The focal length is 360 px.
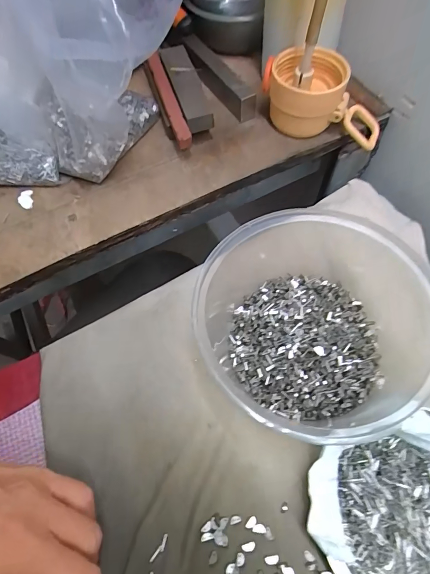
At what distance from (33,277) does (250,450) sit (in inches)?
8.14

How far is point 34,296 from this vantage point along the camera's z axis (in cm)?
33.2

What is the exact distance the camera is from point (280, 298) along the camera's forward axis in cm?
26.3

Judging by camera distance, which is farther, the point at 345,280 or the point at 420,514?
the point at 345,280

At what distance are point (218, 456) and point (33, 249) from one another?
21.0cm

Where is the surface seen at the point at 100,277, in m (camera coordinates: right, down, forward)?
(-0.157, -0.013, 0.488)

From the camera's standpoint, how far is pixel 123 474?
0.757 feet

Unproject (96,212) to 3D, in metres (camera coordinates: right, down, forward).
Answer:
(-0.100, -0.063, 0.302)

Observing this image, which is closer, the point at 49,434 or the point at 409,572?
the point at 409,572

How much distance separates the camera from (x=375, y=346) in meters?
0.25

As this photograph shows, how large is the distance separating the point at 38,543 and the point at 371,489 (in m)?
0.18

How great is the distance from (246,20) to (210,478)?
40.0 cm

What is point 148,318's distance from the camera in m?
0.28

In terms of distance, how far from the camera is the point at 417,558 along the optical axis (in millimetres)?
199

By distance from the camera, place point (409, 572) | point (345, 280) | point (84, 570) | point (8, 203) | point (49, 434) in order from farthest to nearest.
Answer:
point (8, 203)
point (345, 280)
point (49, 434)
point (409, 572)
point (84, 570)

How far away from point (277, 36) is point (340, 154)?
0.13 m

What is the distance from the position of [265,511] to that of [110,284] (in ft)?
1.18

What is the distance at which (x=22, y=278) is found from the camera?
0.910ft

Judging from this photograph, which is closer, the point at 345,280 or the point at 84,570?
the point at 84,570

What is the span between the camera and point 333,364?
0.773ft

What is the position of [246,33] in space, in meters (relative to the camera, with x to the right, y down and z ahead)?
(0.032, -0.257, 0.362)

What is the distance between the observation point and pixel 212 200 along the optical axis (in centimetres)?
31.3

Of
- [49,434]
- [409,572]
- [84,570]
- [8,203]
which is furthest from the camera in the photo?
[8,203]
